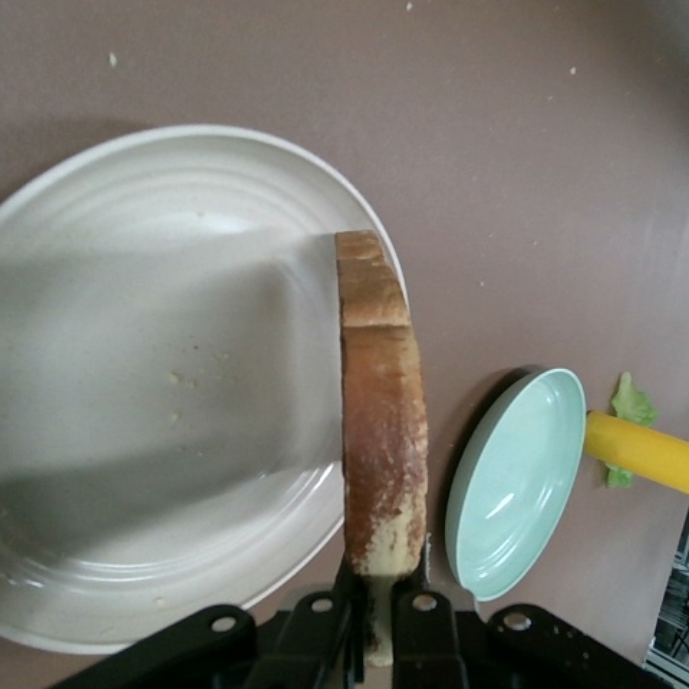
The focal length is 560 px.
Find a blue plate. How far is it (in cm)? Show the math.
Position in the image: (520, 462)
Edges: (471, 592), (555, 369)
Span in the image = √((555 - 471)² + (592 - 369)²) = 238 px
Actual span ≈ 19.2 cm
Distance = focal length × actual span / span in the image = 560 × 19.2 / 238 = 45.2 cm
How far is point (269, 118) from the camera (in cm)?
22.9
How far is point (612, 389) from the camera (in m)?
0.656
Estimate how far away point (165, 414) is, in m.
0.212
